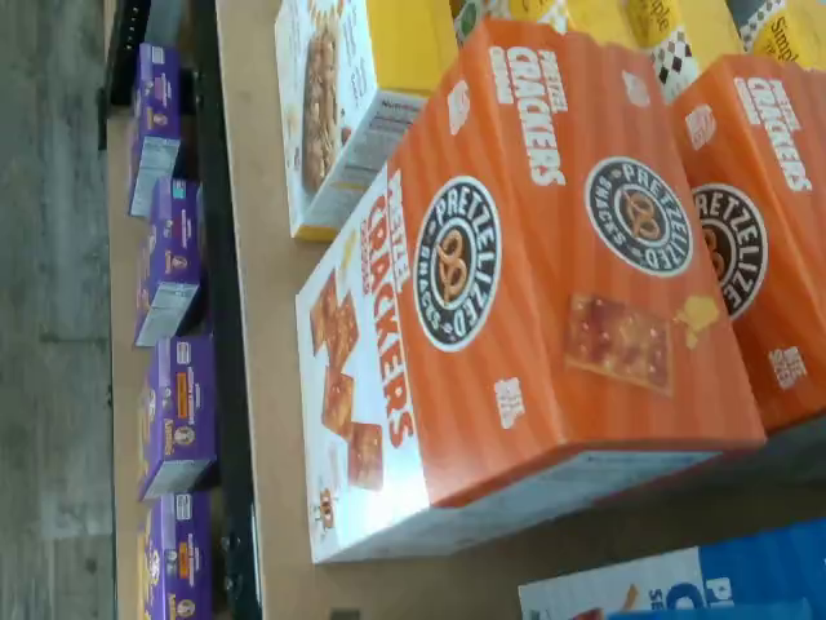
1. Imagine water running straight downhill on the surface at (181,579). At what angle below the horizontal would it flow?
about 1°
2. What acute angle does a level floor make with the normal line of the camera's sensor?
about 56°
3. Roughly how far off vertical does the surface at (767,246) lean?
about 7°
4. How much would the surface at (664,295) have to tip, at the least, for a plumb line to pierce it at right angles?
about 3°
